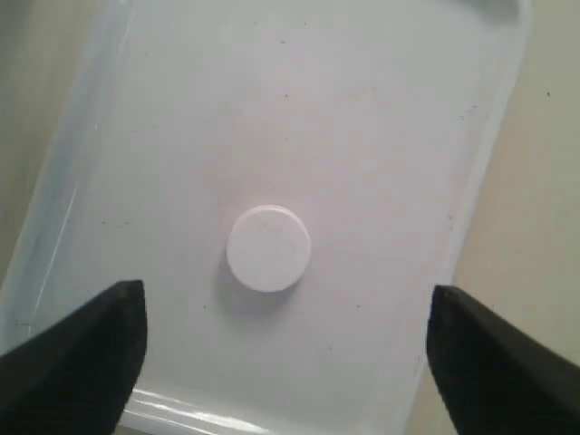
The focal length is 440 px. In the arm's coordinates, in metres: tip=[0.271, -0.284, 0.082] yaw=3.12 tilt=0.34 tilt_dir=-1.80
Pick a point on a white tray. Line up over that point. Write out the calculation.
White tray: pixel (349, 113)
Spot straight below the gripper: (277, 261)
Error right in the image ≈ 0.036 m
Error up in the image ≈ 0.070 m
Image right, in the arm's axes = (cos(yaw), sin(yaw)) = (cos(3.12), sin(3.12)) = (-1.000, 0.022)
Image up, in the arm's axes = (-sin(yaw), cos(yaw)) = (-0.022, -1.000)
Move = error right * image right + error up * image up = 0.036 * (-1.000, 0.022) + 0.070 * (-0.022, -1.000) = (-0.038, -0.069) m
Target = tip + move = (0.271, -0.284) + (-0.038, -0.069) = (0.233, -0.353) m
Distance to move = sqrt((-0.038)^2 + (-0.069)^2) = 0.079 m
Lined up to begin with (within 0.02 m)? 0.079 >= 0.02, so no
